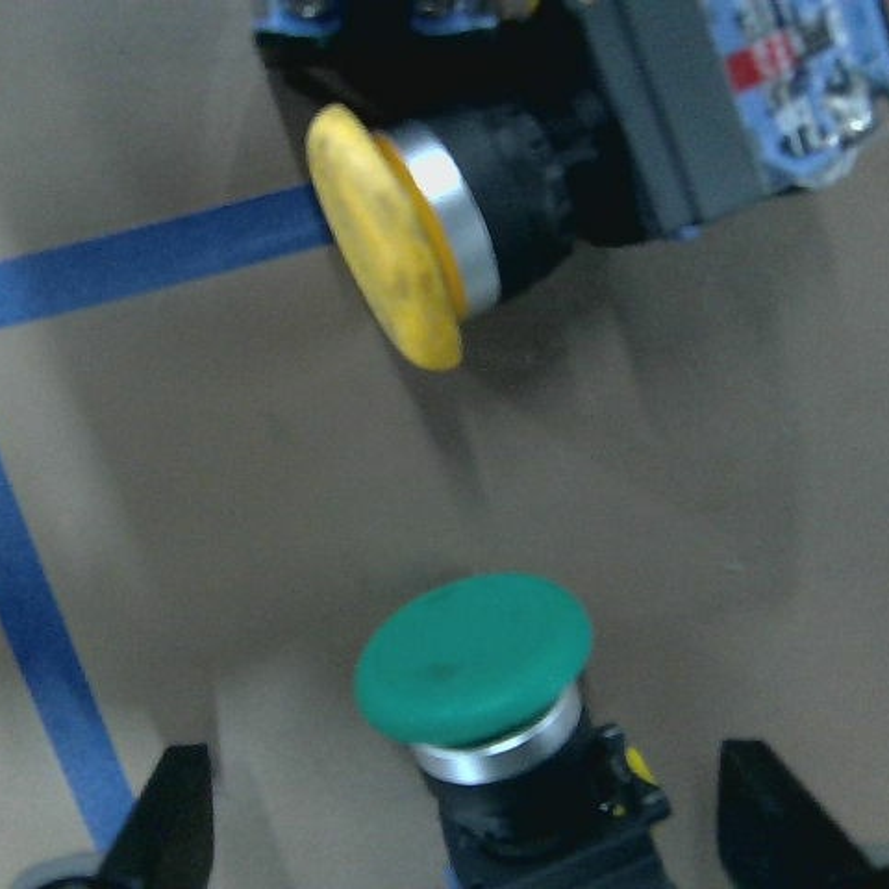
In end-effector coordinates, the vertical delta from the gripper's pointing axis to the green button is 3.0 centimeters up.
